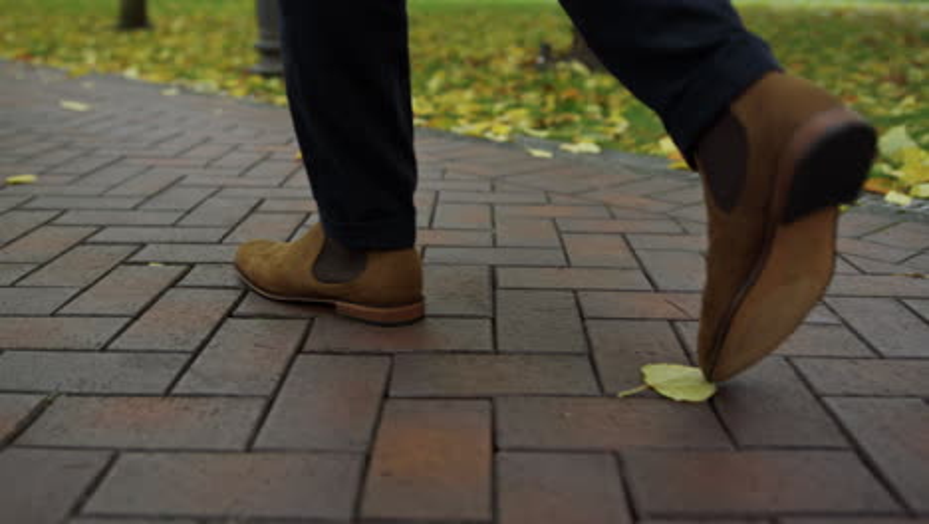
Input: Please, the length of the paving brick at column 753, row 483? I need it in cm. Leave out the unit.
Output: 20.0
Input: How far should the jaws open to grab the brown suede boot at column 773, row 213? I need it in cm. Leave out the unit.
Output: 10.4
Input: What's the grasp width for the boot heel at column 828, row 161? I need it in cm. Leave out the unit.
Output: 6.2
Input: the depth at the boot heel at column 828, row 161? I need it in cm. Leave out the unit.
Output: 91.9
